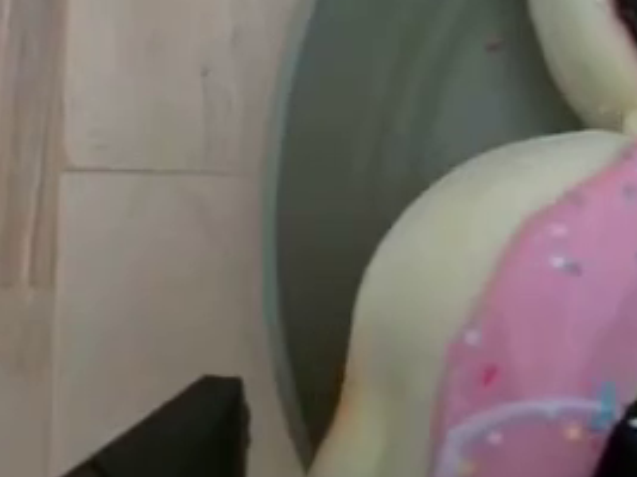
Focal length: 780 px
From where the picture was taken, the pink donut @ 578,423 is about 7.4 centimeters away.
Between the point at 177,280 and the point at 552,375, the one that lies farther from the camera is the point at 177,280.
Straight-line distance, the point at 127,84 to the pink donut @ 578,423: 10.1 centimeters.
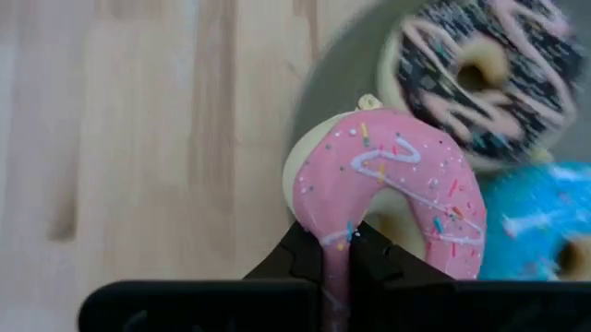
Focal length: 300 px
From where the picture was taken, the point at 147,237 is about 16.6 centimeters away.
Between the pink donut @ 388,175 and the point at 271,248, the one that lies farther from the camera is the point at 271,248.
Straight-line distance, the point at 453,42 to the pink donut @ 388,175: 7.8 centimeters.
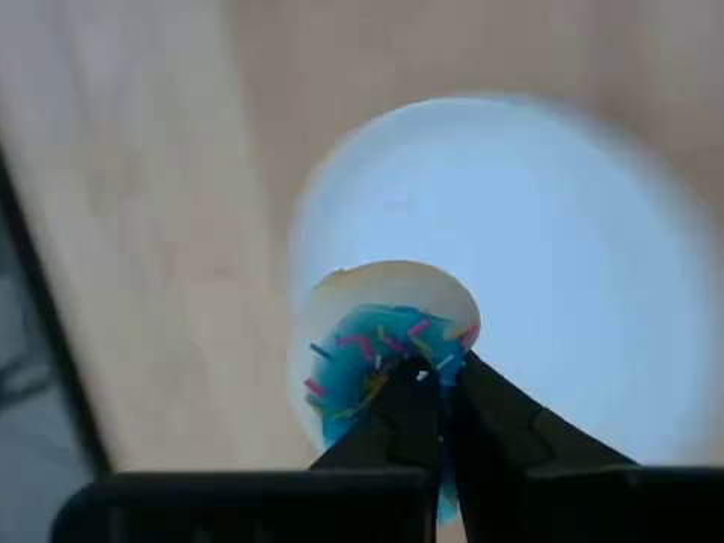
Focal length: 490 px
From where the picture was taken, the white plate @ 563,258 is about 20.4 centimeters away.
Between the point at 220,490 and the blue donut @ 382,350, the one that lies farther from the camera is the blue donut @ 382,350.
Straight-line distance, the blue donut @ 382,350 to the white plate @ 563,258: 13.6 centimeters.
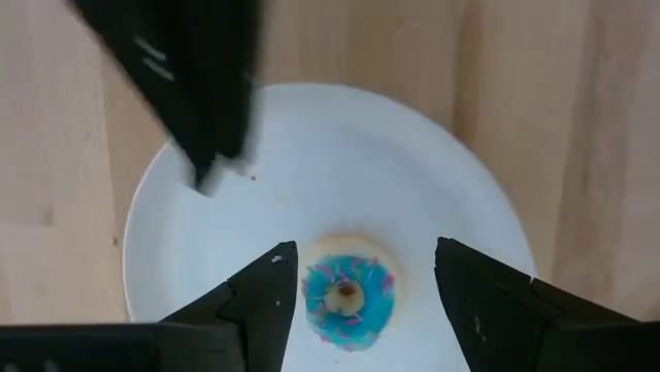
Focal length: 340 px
From where the picture was taken, the round white plate @ 414,177 is about 14.3 centimeters away.
Between the blue sprinkled donut @ 347,301 and the point at 499,203, the one that lies farther from the camera is the blue sprinkled donut @ 347,301.
Straight-line distance, the blue sprinkled donut @ 347,301 to the round white plate @ 414,177: 6.5 centimeters.
